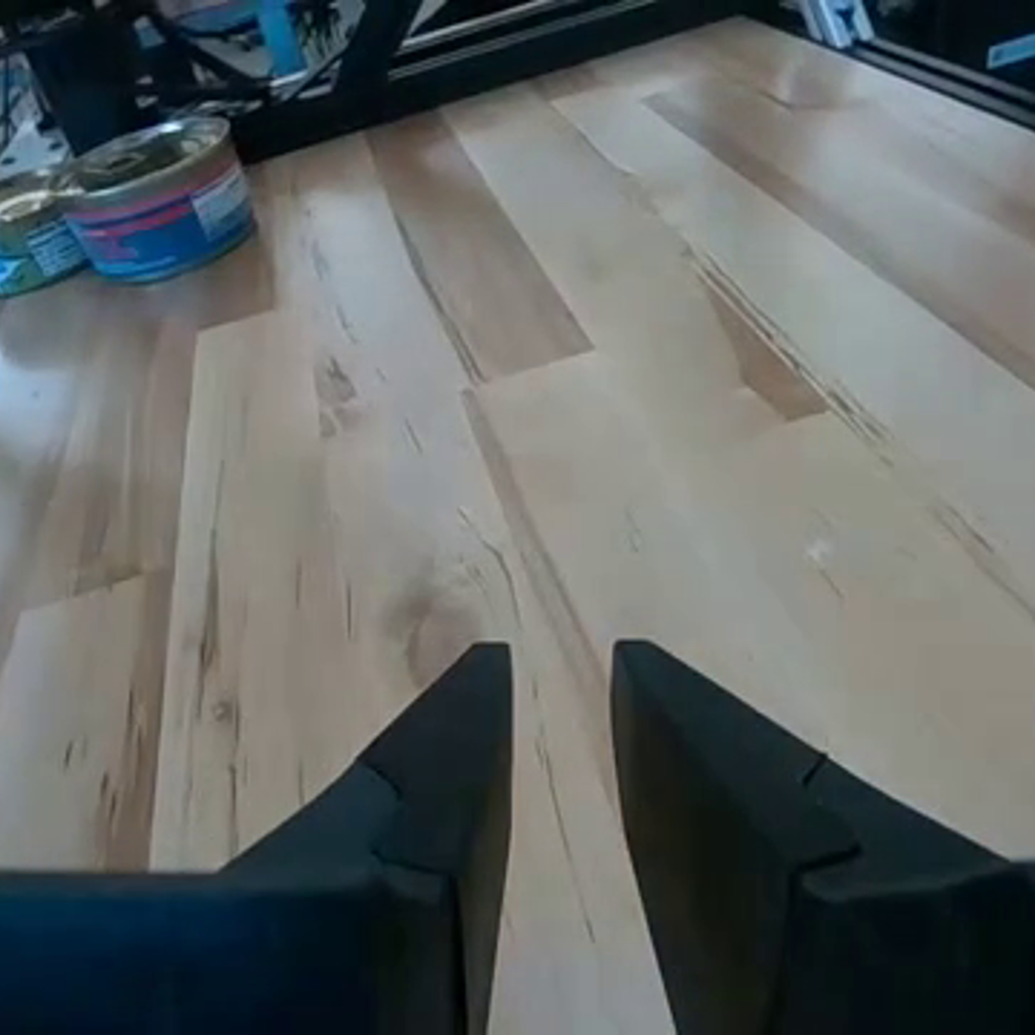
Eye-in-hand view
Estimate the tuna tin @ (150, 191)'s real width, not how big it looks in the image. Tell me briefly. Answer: About 7.8 cm.
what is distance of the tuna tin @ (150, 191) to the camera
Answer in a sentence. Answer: I'd estimate 39.4 cm.
